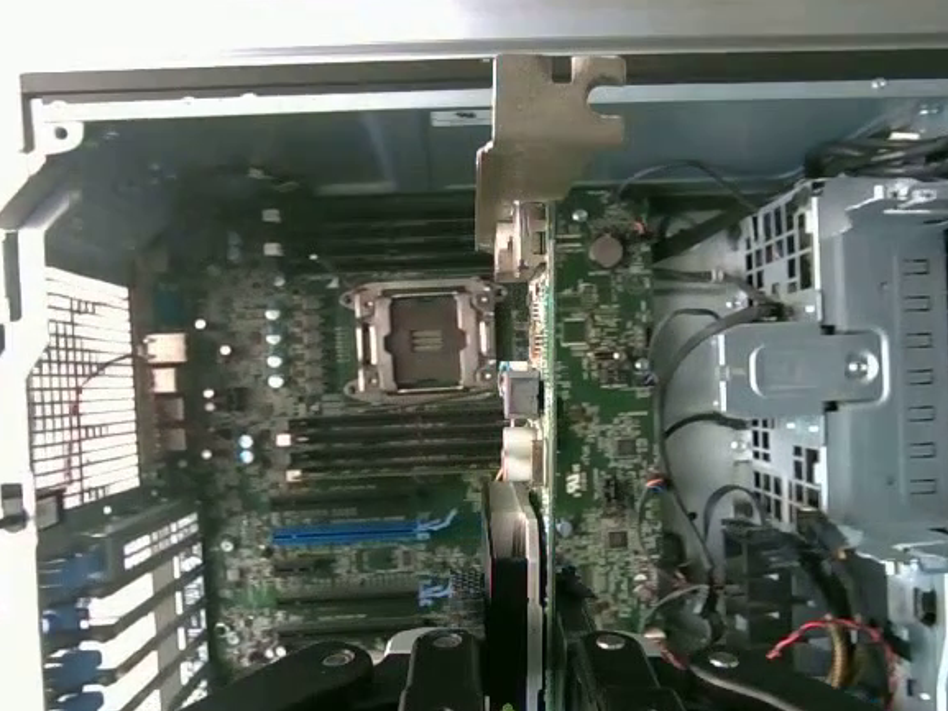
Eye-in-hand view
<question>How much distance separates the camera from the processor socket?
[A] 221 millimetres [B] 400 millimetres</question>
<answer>B</answer>
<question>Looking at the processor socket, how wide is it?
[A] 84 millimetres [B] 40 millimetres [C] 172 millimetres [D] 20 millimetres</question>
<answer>A</answer>
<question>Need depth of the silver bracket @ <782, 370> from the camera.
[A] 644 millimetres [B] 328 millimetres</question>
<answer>B</answer>
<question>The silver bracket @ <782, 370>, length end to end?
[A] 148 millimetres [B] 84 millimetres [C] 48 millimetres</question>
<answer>B</answer>
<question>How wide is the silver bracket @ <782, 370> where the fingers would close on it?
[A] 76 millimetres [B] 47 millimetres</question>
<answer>B</answer>
